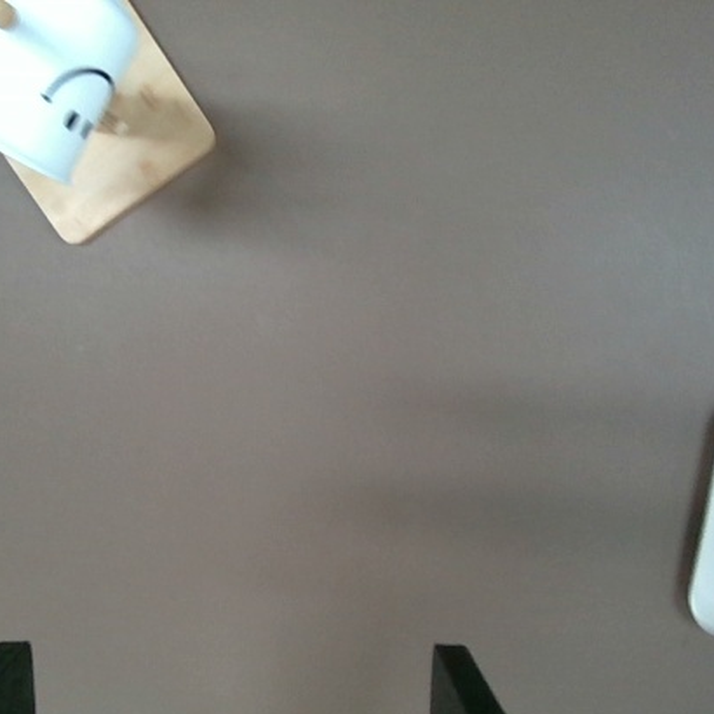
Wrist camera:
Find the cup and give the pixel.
x=18, y=79

